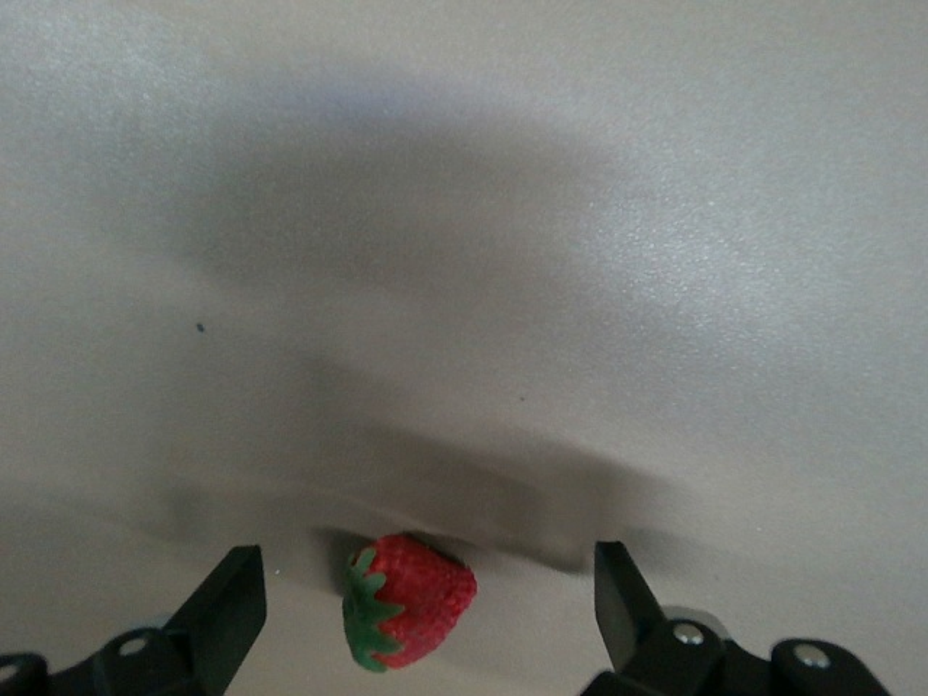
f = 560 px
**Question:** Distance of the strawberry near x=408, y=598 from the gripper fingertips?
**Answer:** 0.028 m

